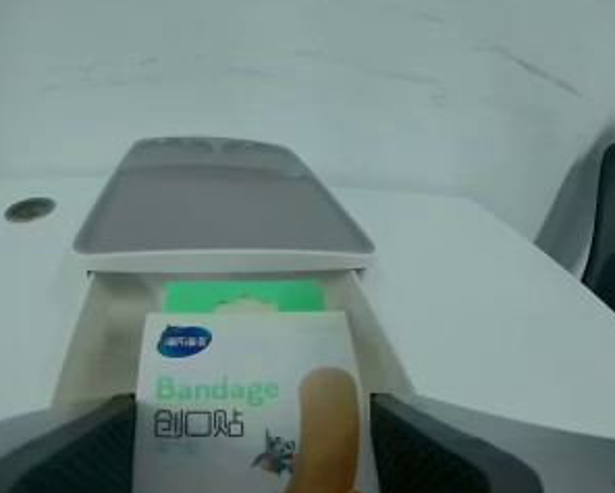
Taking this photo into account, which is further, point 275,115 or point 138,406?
point 275,115

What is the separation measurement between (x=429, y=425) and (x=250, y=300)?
68 mm

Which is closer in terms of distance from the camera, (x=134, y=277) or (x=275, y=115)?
(x=134, y=277)

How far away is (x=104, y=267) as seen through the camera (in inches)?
6.08

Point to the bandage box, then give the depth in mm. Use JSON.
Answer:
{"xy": [258, 481], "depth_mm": 73}

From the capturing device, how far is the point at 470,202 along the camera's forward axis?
0.633m

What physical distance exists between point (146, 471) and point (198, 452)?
0.051 ft

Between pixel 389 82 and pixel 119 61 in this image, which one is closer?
pixel 119 61

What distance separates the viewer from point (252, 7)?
0.370 metres

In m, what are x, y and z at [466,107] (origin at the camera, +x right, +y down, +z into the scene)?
(0.312, -0.266, 0.559)

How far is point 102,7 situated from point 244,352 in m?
0.480

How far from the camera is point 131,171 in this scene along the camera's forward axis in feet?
0.806

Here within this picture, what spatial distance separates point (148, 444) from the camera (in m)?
0.072

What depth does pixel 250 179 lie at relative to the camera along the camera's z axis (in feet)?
0.917

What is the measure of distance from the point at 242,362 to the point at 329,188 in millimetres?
482

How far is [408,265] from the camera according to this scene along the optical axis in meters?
0.380

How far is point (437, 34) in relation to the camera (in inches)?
18.34

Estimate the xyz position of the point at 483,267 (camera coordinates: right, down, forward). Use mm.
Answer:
(243, 28, 413)
